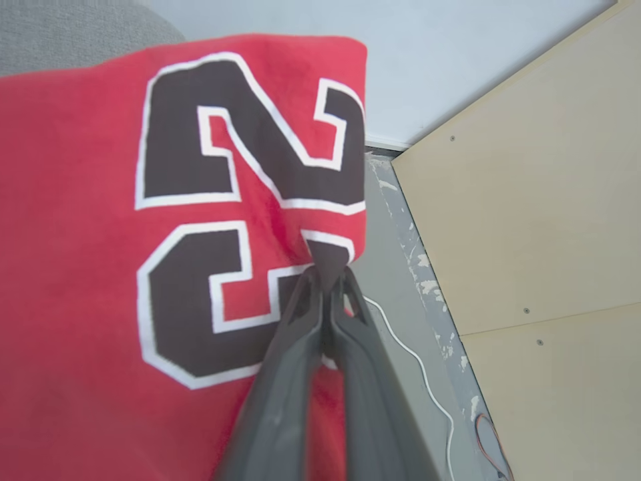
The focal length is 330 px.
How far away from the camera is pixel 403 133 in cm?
98.5

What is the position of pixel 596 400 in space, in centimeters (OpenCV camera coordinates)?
(66.6, 38.5, 71.2)

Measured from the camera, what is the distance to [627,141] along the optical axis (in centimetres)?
63.1

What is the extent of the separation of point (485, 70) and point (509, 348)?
2.384 feet

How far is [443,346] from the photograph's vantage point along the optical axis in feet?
3.04

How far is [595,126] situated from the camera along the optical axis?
669 millimetres

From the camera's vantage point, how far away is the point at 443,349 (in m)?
0.92

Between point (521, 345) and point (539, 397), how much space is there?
0.482 ft

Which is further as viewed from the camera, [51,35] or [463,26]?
[463,26]

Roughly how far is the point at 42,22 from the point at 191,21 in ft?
0.90

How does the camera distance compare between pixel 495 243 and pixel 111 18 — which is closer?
pixel 111 18

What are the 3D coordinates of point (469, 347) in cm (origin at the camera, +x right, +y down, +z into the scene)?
(45.9, 33.0, 96.5)

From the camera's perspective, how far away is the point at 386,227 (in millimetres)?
975

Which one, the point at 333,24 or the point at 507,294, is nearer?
the point at 333,24

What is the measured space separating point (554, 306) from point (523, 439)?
37.6 cm

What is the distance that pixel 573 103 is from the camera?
2.287ft

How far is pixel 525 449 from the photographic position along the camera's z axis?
794 millimetres
